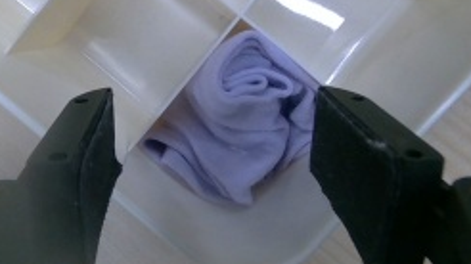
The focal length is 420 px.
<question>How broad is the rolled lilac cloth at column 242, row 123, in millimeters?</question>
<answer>62</answer>
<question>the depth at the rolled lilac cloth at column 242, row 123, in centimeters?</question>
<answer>15.7</answer>
